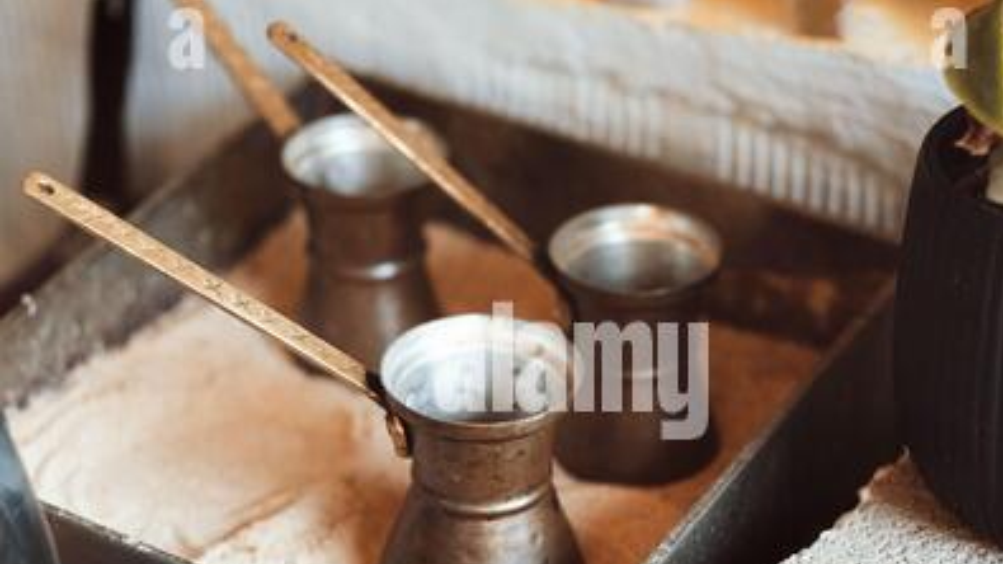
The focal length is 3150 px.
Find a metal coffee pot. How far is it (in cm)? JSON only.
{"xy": [453, 448], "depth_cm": 104.9}
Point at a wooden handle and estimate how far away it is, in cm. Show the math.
Location: (212, 290)
Edges: (29, 179), (405, 438)
Size in pixels = sqrt((405 - 29)**2 + (438 - 179)**2) = 457 px
Actual size ~ 14.9 cm
Depth = focal length * actual size / size in pixels = 3150 * 14.9 / 457 = 102.7 cm
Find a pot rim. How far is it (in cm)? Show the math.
Location: (473, 331)
Edges: (382, 377), (577, 372)
Size in pixels = sqrt((577 - 382)**2 + (377 - 372)**2) = 195 px
Actual size ~ 6.7 cm
Depth = focal length * actual size / size in pixels = 3150 * 6.7 / 195 = 108.2 cm
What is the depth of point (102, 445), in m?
1.196
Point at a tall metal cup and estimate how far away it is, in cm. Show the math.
Location: (636, 341)
Edges: (636, 204), (638, 483)
Size in pixels = sqrt((638 - 636)**2 + (483 - 204)**2) = 279 px
Actual size ~ 10.3 cm
Depth = focal length * actual size / size in pixels = 3150 * 10.3 / 279 = 116.3 cm
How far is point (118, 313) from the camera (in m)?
1.247
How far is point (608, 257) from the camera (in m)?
1.191
